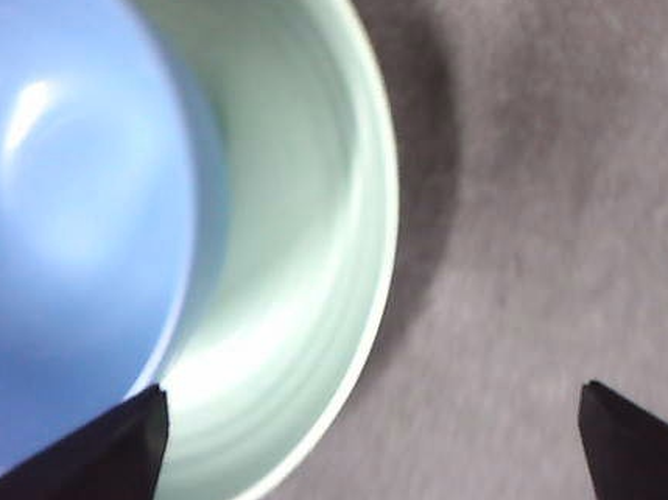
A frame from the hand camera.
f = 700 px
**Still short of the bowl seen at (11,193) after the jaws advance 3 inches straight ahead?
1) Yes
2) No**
1) Yes

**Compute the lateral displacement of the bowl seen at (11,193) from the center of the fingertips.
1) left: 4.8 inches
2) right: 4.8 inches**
1) left: 4.8 inches

